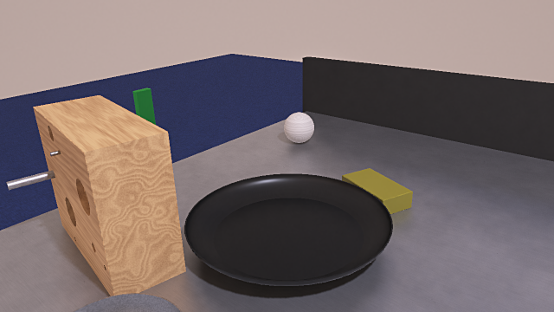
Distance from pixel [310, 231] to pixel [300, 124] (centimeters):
31 centimeters
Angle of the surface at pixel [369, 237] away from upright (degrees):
66 degrees
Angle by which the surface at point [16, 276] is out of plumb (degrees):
90 degrees
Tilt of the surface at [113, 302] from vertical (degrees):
6 degrees
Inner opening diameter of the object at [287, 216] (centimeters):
24 centimeters
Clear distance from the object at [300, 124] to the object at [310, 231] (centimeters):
18 centimeters
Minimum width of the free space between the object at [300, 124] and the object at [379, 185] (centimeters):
18 centimeters
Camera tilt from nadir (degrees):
68 degrees
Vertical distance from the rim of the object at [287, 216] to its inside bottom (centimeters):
2 centimeters
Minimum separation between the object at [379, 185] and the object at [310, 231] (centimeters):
1 centimeter
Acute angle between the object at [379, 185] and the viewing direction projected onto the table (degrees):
27 degrees
